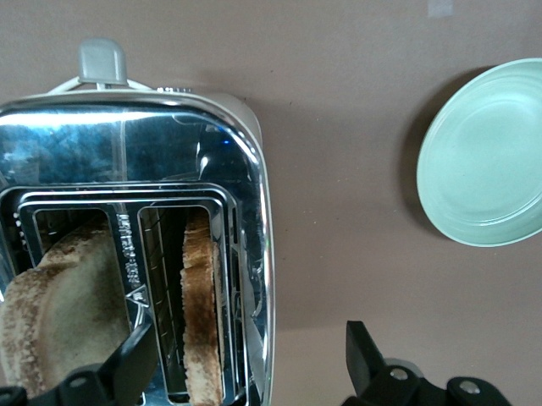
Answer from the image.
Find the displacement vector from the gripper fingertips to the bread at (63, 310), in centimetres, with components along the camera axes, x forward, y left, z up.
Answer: (-0.4, 9.3, 1.1)
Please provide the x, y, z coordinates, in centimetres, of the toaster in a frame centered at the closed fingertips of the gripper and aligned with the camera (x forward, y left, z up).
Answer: (-1.0, 6.1, 8.9)
